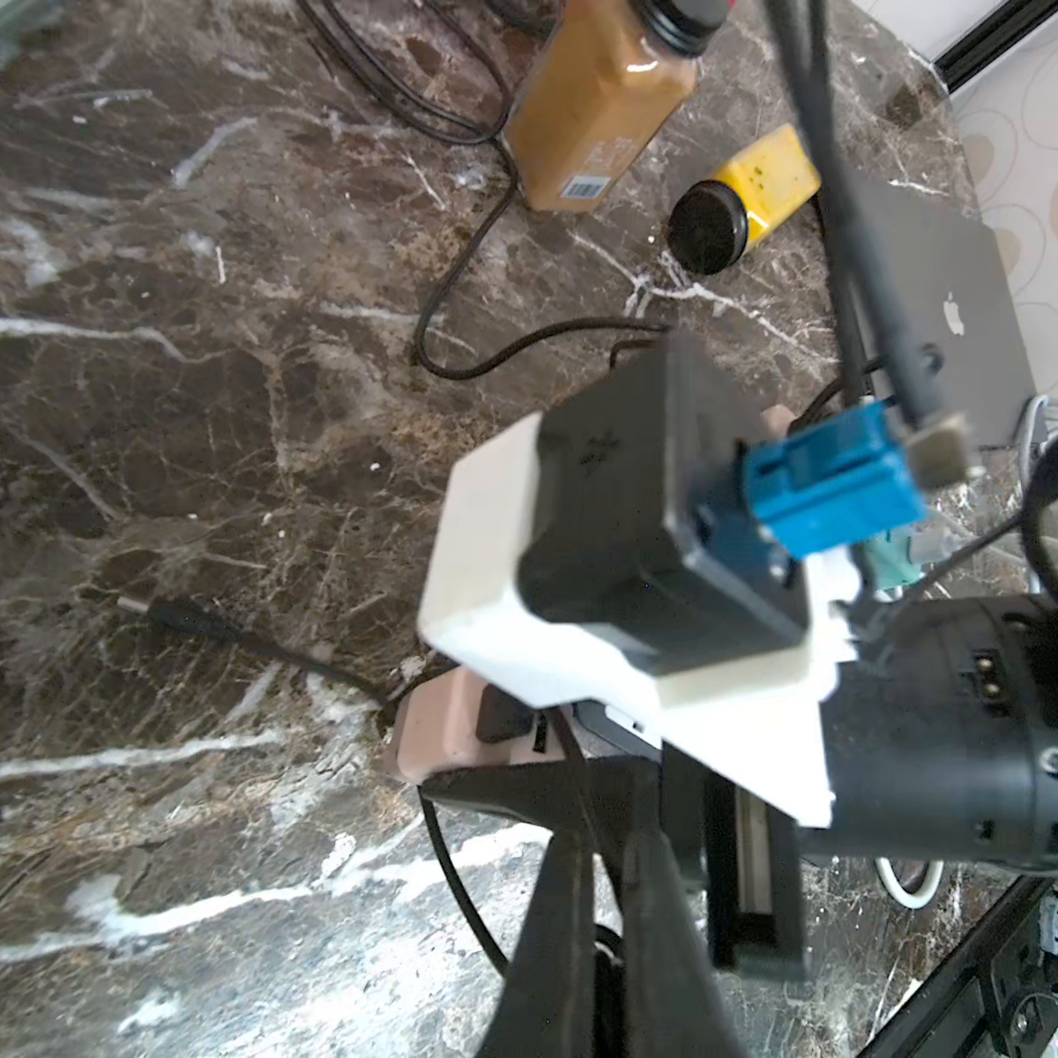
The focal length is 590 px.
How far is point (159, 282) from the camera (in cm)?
19.2
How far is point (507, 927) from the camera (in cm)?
21.5
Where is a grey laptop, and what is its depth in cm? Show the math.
Position in the image: (943, 251)
Opposite edges: (913, 189), (1015, 430)
Span in pixels = √((1015 - 913)² + (430 - 189)²) = 262 px
True span ≈ 22.2 cm
Depth = focal length × true span / span in pixels = 590 × 22.2 / 262 = 50.0 cm
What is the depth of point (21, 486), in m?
0.164
